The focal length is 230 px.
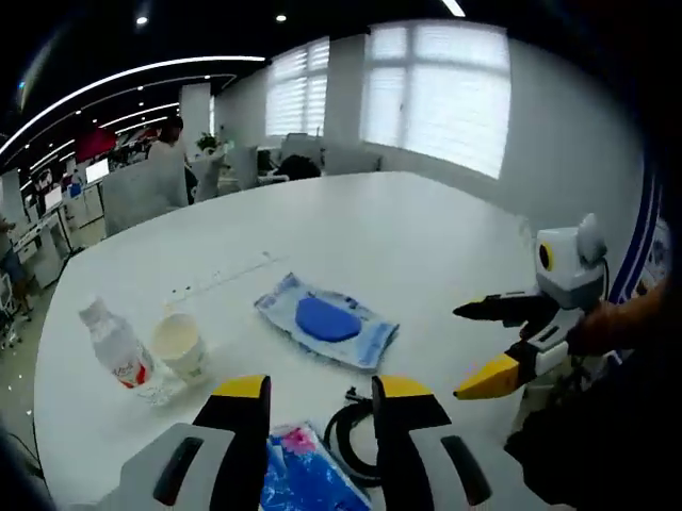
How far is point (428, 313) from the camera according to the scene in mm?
383

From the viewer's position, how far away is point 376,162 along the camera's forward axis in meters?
2.330

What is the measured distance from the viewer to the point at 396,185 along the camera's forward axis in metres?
1.032

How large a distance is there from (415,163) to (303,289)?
2.193 metres

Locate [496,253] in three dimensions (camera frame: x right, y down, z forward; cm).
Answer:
(50.8, -4.7, 57.2)

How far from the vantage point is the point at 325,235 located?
1.957 ft

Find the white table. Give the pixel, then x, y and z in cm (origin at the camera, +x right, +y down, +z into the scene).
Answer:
(405, 245), at (18.9, -6.1, 57.1)

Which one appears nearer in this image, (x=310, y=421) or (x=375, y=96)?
(x=310, y=421)

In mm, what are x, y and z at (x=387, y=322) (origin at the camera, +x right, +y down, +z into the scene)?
(91, 89, 364)

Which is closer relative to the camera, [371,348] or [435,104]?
[371,348]

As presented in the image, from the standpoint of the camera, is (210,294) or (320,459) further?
(210,294)

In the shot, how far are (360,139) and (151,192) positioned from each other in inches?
94.36

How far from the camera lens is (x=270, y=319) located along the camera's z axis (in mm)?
360

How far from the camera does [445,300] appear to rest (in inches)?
16.13

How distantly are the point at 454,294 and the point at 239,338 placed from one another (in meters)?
0.421

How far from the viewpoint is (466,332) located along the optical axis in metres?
0.344

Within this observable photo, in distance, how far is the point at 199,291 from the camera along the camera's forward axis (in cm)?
41.6

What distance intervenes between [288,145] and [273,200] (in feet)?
6.763
